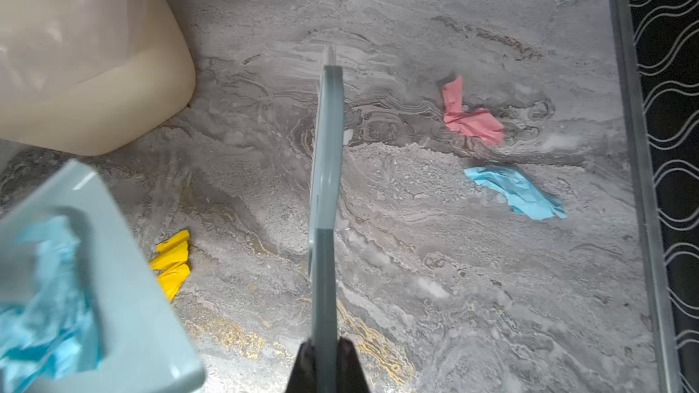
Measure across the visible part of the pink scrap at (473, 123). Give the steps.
Actual span: about 7.9 cm
Edges: (442, 87), (492, 145)
Span in pixels = sqrt((492 - 442)^2 + (145 - 87)^2) = 77 px
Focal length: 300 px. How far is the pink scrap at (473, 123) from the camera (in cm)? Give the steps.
Depth = focal length * actual span / span in pixels = 300 * 7.9 / 77 = 30.8 cm
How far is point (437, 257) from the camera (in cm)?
31.4
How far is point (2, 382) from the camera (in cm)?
17.0
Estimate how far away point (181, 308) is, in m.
0.336
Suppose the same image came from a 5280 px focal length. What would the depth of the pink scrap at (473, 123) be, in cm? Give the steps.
Depth = focal length * actual span / span in pixels = 5280 * 7.9 / 77 = 541.7 cm
